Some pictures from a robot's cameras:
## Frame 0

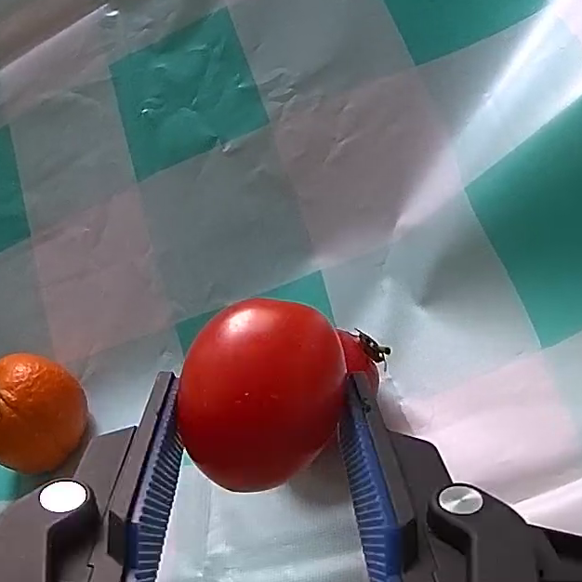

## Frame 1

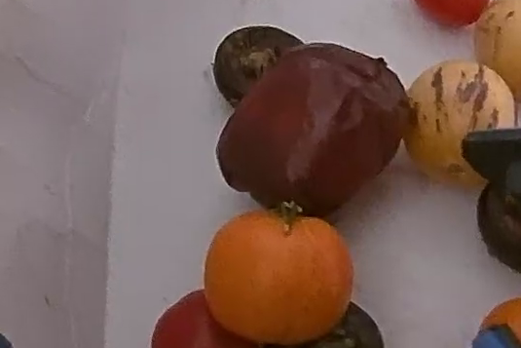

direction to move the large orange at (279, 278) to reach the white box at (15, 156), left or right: left
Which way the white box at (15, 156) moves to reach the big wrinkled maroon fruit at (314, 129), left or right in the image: right.
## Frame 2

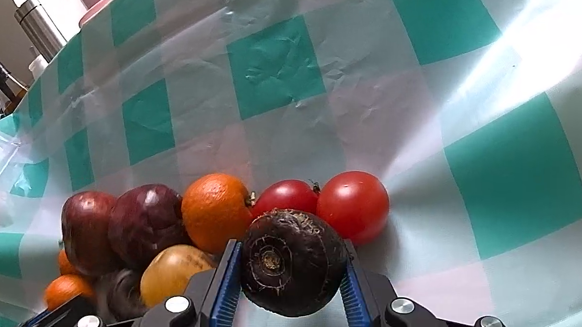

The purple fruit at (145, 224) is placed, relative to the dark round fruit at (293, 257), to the left in this shot.
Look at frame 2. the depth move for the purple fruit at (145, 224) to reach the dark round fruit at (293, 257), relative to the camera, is closer
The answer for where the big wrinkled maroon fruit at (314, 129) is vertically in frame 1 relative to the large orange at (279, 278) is up.
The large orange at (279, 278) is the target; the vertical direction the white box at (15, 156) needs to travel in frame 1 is down.
